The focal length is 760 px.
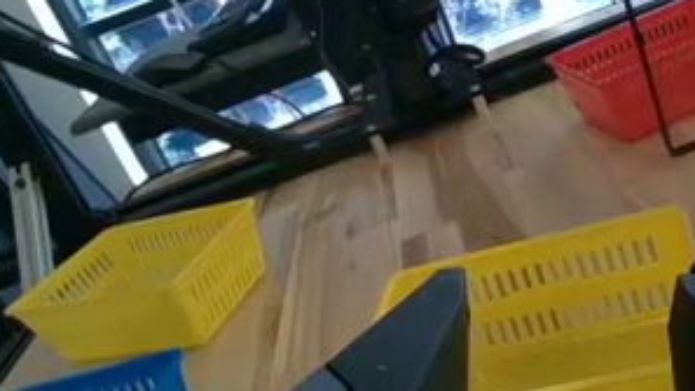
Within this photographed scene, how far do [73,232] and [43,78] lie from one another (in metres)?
0.164

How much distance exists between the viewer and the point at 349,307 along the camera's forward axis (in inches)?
19.81

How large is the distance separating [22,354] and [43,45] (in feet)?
0.921

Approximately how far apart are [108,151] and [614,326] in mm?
3205

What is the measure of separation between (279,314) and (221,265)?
59mm

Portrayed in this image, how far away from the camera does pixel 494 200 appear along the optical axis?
554 millimetres

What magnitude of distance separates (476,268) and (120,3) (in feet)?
9.596

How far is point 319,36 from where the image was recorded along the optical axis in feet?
3.701

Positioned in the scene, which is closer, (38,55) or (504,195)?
(504,195)

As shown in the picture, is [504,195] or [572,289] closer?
[572,289]

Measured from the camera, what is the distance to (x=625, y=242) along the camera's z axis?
0.350 meters

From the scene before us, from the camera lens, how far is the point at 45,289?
60.5cm

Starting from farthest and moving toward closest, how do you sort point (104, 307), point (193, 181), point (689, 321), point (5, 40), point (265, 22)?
point (265, 22) → point (193, 181) → point (5, 40) → point (104, 307) → point (689, 321)

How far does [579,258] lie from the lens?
0.362 metres

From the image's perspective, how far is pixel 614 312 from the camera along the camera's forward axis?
0.368 meters

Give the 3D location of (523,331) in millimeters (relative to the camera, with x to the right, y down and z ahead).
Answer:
(92, 71, 387)

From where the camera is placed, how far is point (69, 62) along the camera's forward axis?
75.9cm

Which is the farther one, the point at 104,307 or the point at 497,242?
the point at 104,307

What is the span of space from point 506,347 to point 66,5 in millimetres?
3025

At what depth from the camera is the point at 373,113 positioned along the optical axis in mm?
783

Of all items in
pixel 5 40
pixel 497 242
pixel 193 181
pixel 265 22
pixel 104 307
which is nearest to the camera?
pixel 497 242

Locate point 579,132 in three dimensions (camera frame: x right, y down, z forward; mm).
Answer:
(190, -51, 598)

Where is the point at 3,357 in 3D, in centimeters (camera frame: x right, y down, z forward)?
(-26.8, 12.8, 67.3)
